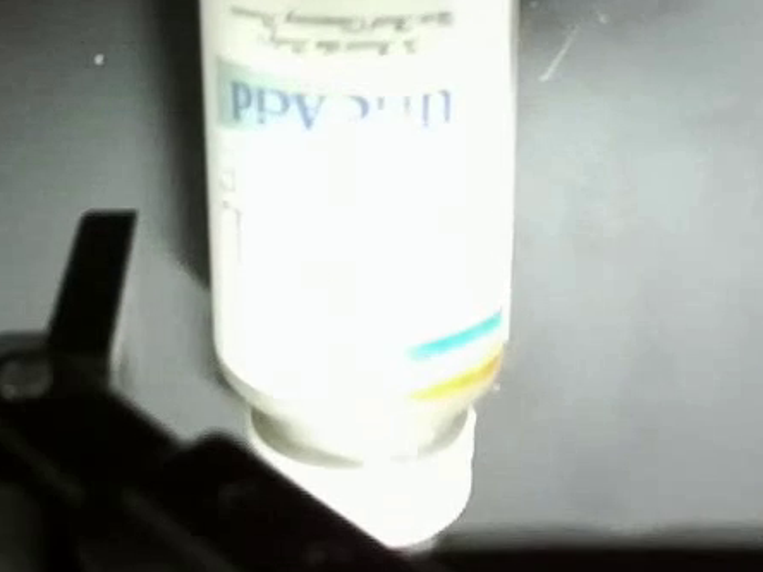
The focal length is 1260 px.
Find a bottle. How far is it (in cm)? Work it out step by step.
Pixel: (363, 160)
Opposite edges: (210, 205), (512, 205)
Span in pixels = 512 − 210 = 302 px
Real span ≈ 4.7 cm
Distance from the camera = focal length × real span ÷ span in pixels = 1260 × 4.7 ÷ 302 = 19.6 cm
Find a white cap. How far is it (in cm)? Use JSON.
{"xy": [411, 488], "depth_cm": 20.8}
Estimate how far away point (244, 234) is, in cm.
19.3
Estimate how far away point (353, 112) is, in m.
0.181
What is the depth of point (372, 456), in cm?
20.4
